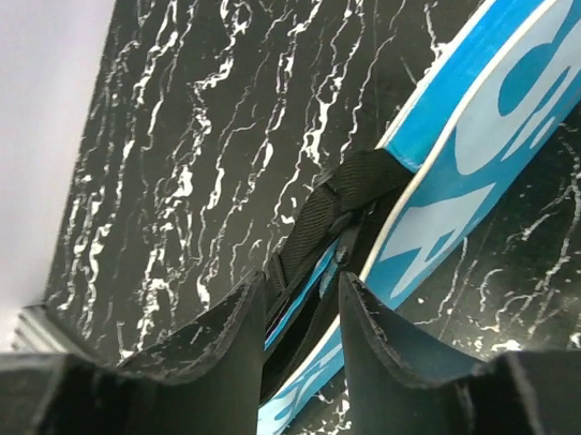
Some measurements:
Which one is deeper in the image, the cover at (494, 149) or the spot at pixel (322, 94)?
The spot at pixel (322, 94)
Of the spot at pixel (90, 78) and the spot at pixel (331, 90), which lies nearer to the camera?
The spot at pixel (331, 90)
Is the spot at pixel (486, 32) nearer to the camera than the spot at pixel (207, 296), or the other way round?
The spot at pixel (486, 32)
